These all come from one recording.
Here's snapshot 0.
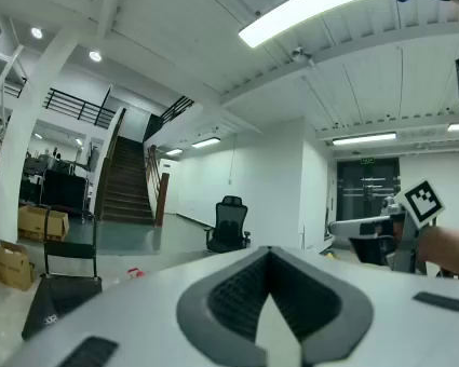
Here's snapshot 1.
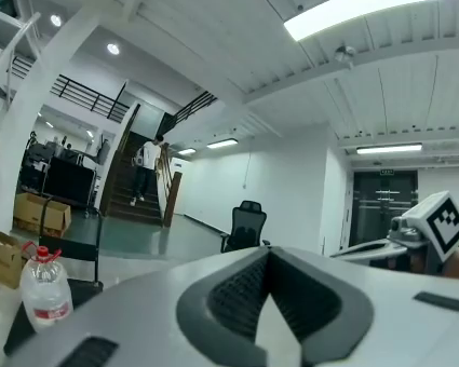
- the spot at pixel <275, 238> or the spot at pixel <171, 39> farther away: The spot at pixel <275, 238>.
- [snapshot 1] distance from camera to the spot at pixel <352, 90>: 5 feet.
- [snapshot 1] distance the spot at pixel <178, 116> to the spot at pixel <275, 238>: 18 feet.
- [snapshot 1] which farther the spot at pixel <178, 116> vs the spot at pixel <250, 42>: The spot at pixel <178, 116>.
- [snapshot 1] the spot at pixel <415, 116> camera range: 5 feet.
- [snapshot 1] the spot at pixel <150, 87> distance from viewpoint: 22 feet.
